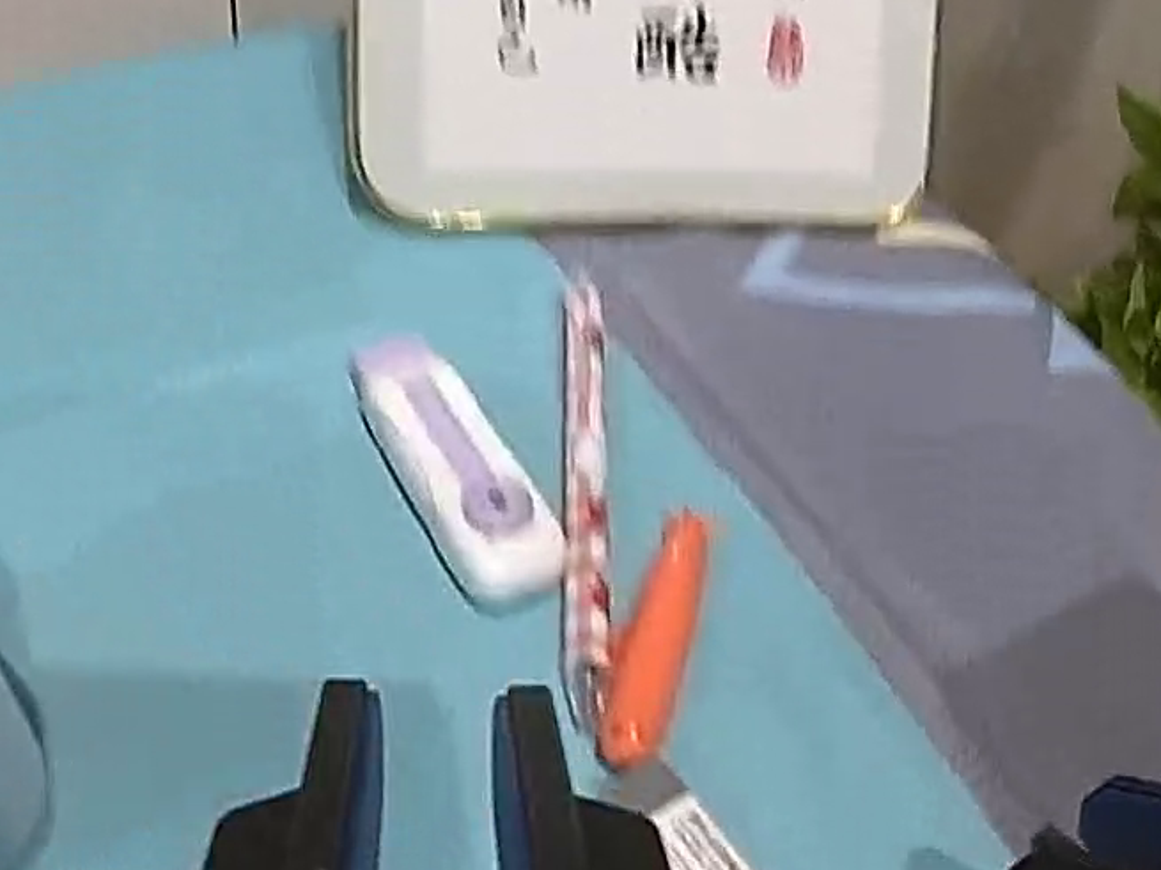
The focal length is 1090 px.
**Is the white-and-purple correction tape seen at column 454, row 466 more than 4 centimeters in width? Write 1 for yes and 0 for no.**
0

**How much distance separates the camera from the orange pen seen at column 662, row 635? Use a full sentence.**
The orange pen seen at column 662, row 635 lies at roughly 22.3 centimeters from the camera.

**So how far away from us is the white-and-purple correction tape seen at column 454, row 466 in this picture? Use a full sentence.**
The distance from the camera to the white-and-purple correction tape seen at column 454, row 466 is 24.7 centimeters.

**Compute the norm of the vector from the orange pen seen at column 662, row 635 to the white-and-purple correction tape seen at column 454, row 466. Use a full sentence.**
The segment joining the orange pen seen at column 662, row 635 and the white-and-purple correction tape seen at column 454, row 466 has a length of 6.1 centimeters.

